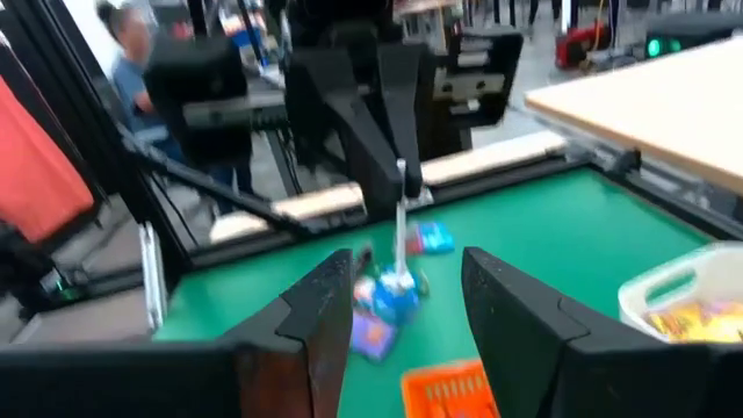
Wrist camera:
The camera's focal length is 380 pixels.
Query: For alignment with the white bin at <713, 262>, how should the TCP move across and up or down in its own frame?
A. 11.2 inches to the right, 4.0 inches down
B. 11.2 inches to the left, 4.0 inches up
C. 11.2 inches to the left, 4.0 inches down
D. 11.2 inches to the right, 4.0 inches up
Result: A.
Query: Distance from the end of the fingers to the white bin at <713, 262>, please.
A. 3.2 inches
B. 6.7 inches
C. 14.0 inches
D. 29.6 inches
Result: C.
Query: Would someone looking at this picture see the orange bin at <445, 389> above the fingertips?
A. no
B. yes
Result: A.
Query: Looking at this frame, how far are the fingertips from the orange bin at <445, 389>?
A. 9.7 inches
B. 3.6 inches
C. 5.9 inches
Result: A.
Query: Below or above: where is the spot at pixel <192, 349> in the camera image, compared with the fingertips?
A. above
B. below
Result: B.
